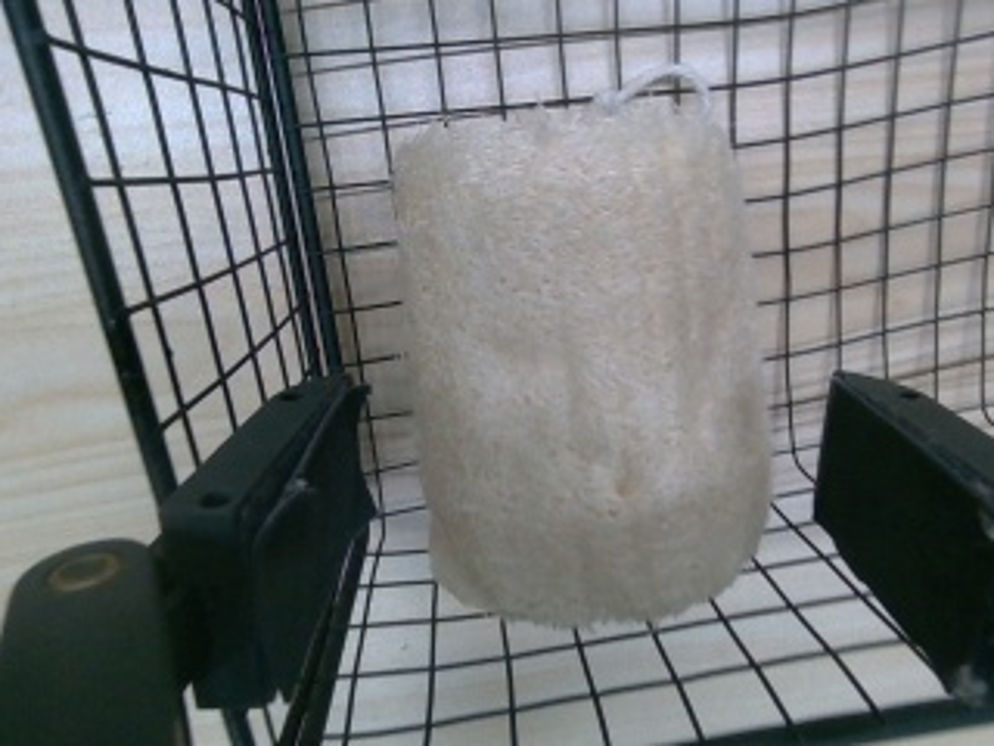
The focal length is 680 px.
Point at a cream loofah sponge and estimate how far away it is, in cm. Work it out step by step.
Pixel: (582, 340)
Opposite edges: (552, 108), (618, 620)
Size in the image = sqrt((618 - 552)**2 + (620 - 108)**2) = 516 px
Real size ~ 7.6 cm
Distance = focal length * real size / size in the image = 680 * 7.6 / 516 = 10.0 cm
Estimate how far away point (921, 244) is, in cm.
16.5
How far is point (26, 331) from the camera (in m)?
0.147
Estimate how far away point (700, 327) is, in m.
0.100
